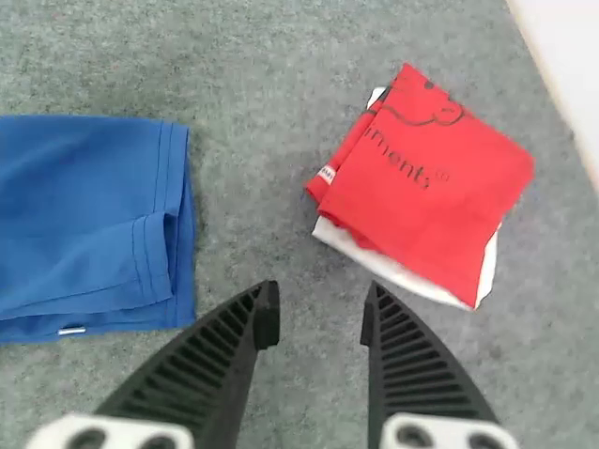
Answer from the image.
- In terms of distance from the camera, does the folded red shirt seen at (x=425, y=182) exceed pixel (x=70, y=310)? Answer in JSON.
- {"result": true}
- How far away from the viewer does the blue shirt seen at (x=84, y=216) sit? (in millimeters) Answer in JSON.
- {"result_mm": 278}
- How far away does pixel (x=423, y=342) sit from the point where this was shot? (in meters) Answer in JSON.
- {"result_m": 0.102}
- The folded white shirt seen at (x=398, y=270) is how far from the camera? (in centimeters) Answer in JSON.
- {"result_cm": 34.1}
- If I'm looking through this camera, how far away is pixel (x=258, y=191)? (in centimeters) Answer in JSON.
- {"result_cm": 34.1}
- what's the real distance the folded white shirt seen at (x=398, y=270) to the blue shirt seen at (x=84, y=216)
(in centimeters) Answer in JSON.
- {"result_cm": 23.2}
